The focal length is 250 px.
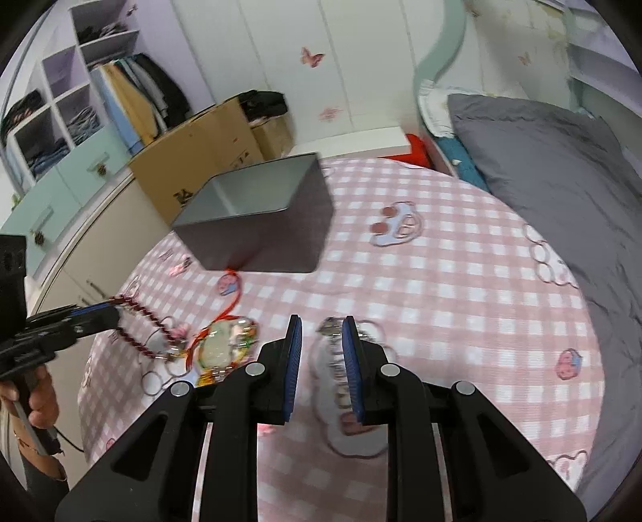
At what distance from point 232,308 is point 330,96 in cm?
131.5

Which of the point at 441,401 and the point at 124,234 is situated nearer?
the point at 441,401

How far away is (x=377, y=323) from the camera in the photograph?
16.5 cm

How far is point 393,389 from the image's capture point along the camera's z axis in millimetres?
71

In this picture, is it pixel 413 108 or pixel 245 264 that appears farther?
pixel 413 108

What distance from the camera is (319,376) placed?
0.150 meters

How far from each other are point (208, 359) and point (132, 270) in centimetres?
94.5

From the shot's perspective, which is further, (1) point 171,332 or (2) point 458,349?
(1) point 171,332

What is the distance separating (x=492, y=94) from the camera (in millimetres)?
880

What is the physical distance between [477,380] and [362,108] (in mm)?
1387

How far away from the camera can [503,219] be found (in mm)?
190

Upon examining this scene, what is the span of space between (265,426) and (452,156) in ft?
3.271

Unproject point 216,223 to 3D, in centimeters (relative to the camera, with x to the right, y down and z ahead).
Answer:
(-8.6, -3.1, 19.3)

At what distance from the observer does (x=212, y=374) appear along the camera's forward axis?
0.167 metres

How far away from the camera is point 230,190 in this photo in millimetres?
231

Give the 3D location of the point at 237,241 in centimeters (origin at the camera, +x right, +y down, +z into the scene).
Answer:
(-7.1, -1.7, 20.5)

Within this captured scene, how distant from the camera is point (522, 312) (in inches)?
5.16

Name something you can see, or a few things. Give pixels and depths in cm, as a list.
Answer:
- tin box [257, 224]: 18.3 cm
